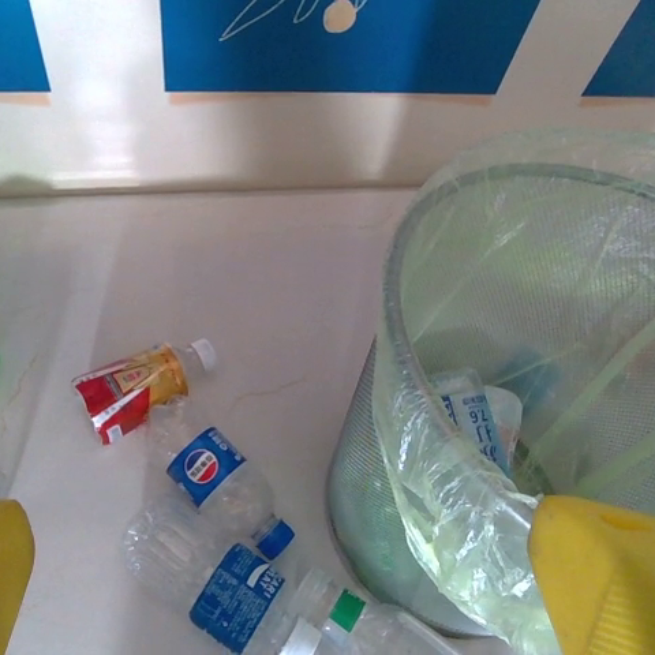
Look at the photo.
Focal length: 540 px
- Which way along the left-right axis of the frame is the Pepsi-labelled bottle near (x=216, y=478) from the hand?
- left
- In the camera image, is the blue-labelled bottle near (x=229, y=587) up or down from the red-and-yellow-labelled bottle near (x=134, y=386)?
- down
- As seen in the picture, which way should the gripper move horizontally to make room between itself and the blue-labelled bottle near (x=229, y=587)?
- right
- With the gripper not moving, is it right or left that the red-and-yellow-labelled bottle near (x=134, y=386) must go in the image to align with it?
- right
